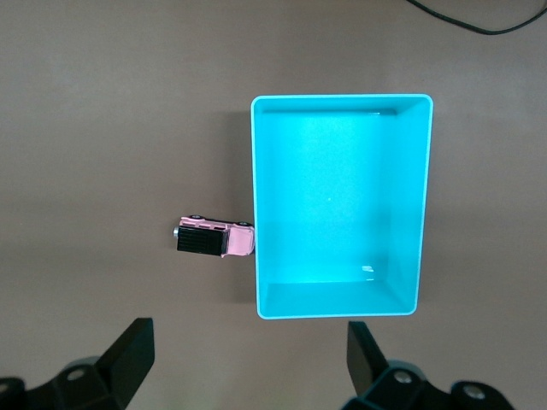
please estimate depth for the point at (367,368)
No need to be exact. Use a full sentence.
The distance from the camera to the point at (367,368) is 0.12 meters.
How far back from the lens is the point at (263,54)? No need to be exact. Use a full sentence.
The point at (263,54) lies at roughly 0.52 meters from the camera.
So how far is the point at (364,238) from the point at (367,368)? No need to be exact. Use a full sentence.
From the point at (364,238) to the point at (367,368) it is 0.48 meters.
